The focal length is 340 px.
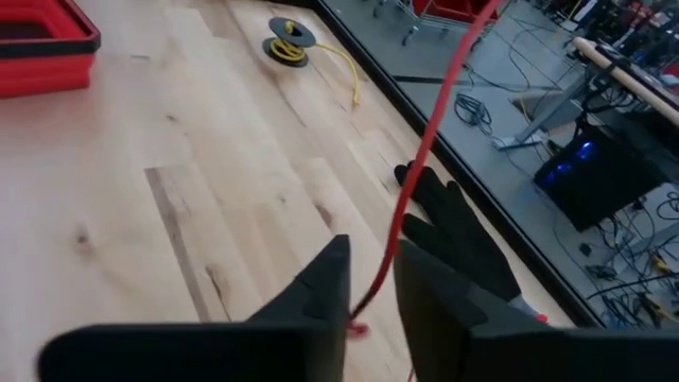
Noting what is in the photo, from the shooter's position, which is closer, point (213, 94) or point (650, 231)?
point (213, 94)

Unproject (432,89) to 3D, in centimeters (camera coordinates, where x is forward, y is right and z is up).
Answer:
(252.1, 66.9, 75.7)

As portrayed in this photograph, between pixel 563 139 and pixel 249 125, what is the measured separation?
3.17 metres

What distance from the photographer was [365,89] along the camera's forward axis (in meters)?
0.52

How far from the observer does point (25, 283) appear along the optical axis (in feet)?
0.66

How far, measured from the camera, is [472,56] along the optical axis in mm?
3444

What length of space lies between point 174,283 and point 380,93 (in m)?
0.40

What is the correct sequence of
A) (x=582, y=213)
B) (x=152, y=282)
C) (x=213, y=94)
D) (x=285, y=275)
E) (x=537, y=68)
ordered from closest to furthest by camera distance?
(x=152, y=282)
(x=285, y=275)
(x=213, y=94)
(x=582, y=213)
(x=537, y=68)

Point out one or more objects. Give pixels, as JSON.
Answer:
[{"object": "thin red cord", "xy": [424, 138]}]

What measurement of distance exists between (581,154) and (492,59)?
6.466 ft

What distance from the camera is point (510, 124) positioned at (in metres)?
2.73

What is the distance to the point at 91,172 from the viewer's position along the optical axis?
0.26 m

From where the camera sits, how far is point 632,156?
6.080 feet

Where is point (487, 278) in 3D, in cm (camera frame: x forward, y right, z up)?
(34.6, 14.8, -8.7)

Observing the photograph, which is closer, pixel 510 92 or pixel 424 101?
pixel 424 101

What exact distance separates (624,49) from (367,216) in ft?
8.53

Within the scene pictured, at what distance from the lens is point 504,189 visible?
2043 mm

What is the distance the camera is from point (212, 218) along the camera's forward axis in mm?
280
